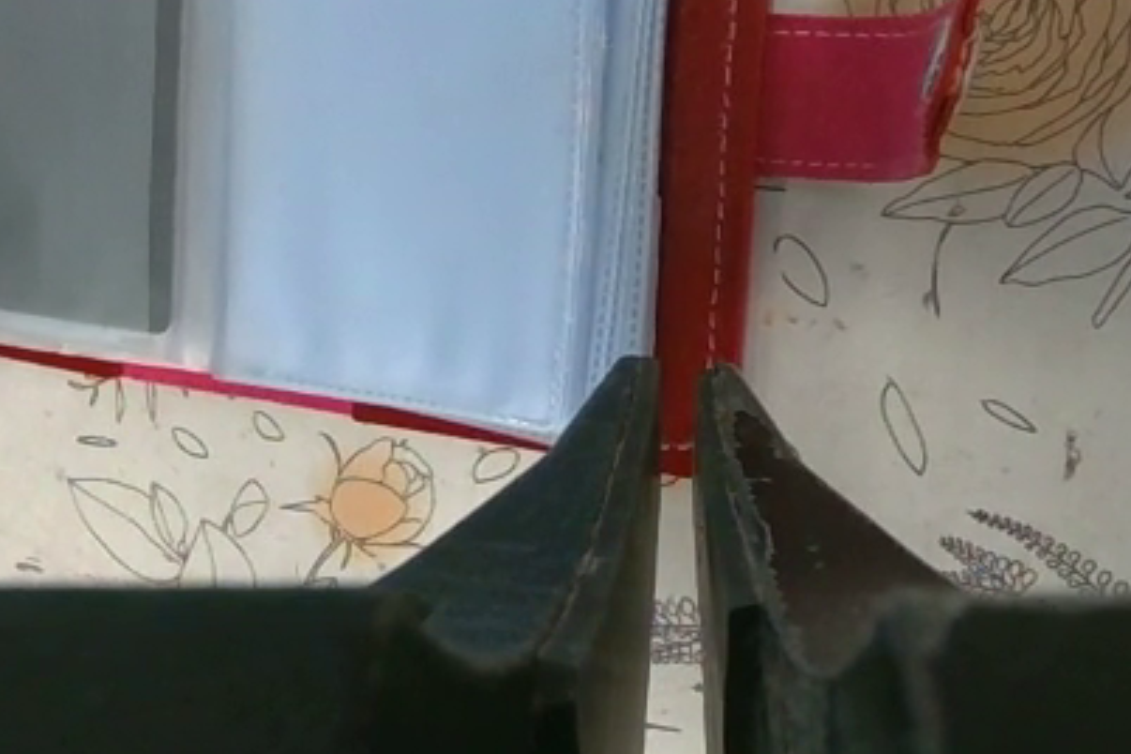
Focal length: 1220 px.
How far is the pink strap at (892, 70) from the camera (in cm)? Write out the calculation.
True span ~ 2.6 cm
Edge pixels: (765, 64), (964, 74)
Span in the image = sqrt((964 - 765)**2 + (74 - 64)**2) = 199 px
Depth = focal length * true span / span in the image = 1220 * 2.6 / 199 = 15.9 cm
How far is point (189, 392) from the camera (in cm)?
19.6
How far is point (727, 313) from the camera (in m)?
0.17
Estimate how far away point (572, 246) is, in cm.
16.0
